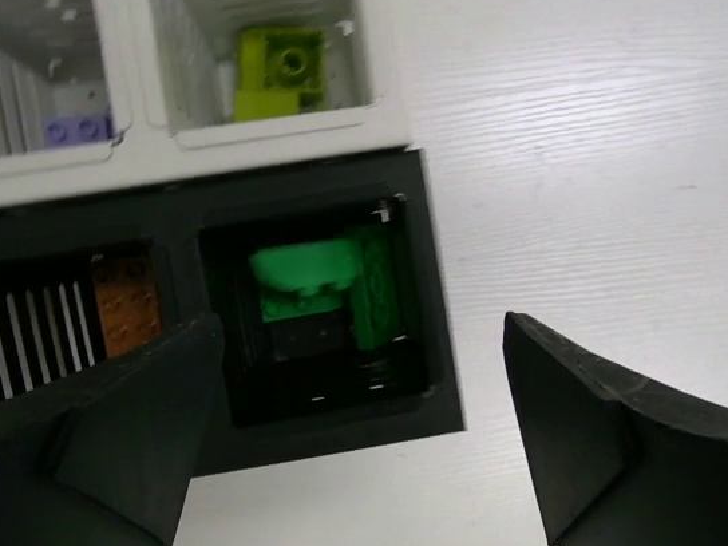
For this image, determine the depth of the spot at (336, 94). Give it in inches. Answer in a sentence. The spot at (336, 94) is at a depth of 11.4 in.
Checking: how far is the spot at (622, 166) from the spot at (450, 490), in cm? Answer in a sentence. From the spot at (622, 166) to the spot at (450, 490) it is 23.1 cm.
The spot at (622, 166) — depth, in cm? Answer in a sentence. The spot at (622, 166) is at a depth of 31.9 cm.
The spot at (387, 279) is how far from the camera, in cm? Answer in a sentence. The camera sees the spot at (387, 279) at a depth of 28.2 cm.
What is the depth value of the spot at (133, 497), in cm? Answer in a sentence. The depth of the spot at (133, 497) is 10.0 cm.
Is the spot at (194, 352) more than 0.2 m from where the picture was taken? nope
